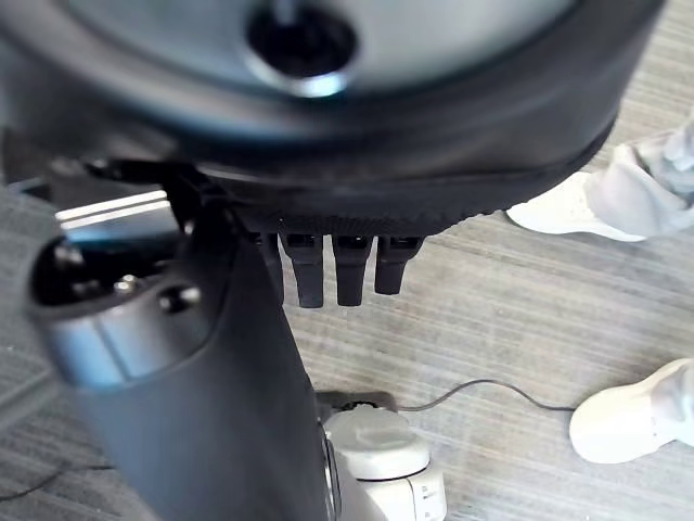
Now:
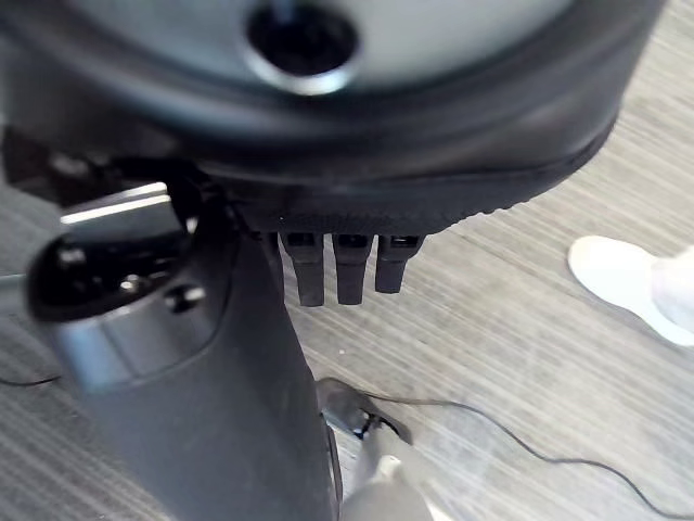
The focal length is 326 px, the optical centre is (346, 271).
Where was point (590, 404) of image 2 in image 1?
[559, 366]
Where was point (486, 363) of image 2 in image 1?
[454, 352]
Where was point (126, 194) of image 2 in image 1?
moved
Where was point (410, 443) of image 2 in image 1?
hidden
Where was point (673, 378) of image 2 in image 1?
[635, 322]
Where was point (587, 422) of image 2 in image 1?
[559, 384]
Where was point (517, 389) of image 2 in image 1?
[488, 369]
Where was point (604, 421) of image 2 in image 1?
[575, 379]
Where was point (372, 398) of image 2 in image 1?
hidden
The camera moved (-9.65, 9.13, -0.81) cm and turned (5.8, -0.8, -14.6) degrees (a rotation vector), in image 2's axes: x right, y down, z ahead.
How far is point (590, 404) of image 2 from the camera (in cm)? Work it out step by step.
Match in image 1: (559, 366)
Lens distortion: small
With the camera's turn undone = (559, 366) rotated by (-5.8, 0.8, 14.6) degrees = (538, 459)
Parallax in y = 459 - 404 = 55 px
Pixels from centre = 459 - 271 = 188 px
Depth = (focal length · move down - pixels from centre · move ahead) / parallax = (326 · 9.13 - 188 · (-0.81)) / 55 = (2976.38 - (-152.28)) / 55 = 3128.66 / 55 = 56.9 cm
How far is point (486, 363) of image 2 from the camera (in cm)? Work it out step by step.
Match in image 1: (454, 352)
Lens distortion: small
With the camera's turn undone = (454, 352) rotated by (-5.8, 0.8, 14.6) degrees = (434, 415)
Parallax in x = 434 - 486 = -52 px
Pixels from centre = 434 - 346 = 88 px
Depth = (focal length · move right - pixels from centre · move ahead) / parallax = (326 · (-9.65) - 88 · (-0.81)) / (-52) = (-3145.9 - (-71.28)) / (-52) = -3074.62 / (-52) = 59.1 cm
